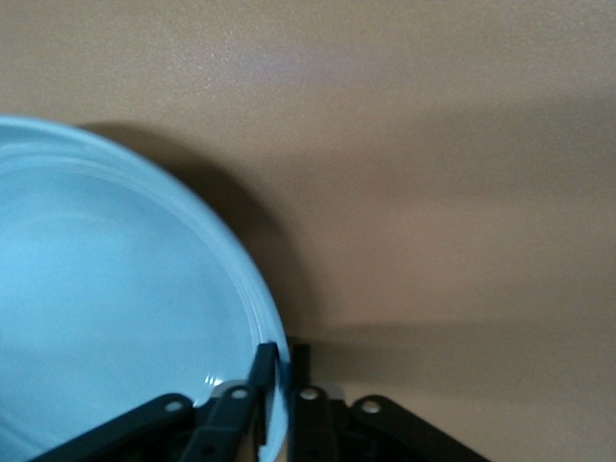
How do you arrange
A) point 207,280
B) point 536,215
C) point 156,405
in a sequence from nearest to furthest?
point 156,405 < point 536,215 < point 207,280

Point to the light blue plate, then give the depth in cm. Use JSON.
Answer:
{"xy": [115, 289], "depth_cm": 16.8}

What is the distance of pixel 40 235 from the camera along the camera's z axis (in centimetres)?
16.6

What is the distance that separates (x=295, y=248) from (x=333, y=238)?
0.016 meters

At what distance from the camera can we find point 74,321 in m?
0.178

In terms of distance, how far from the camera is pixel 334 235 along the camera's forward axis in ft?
0.478

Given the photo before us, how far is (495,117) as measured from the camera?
12.2 cm

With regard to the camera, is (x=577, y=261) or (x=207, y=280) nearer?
(x=577, y=261)

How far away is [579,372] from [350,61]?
148 mm

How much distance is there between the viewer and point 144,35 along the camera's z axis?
0.440 feet

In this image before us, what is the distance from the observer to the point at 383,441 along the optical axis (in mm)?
99

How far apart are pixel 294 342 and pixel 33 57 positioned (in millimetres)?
157

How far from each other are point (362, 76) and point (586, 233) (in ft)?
0.312

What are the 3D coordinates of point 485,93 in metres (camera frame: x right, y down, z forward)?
(0.057, -0.045, 0.120)

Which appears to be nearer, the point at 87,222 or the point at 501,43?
the point at 501,43

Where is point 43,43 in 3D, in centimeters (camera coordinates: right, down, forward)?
(-10.3, -7.3, 14.2)

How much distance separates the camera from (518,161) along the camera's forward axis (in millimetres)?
125

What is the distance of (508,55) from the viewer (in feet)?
0.380
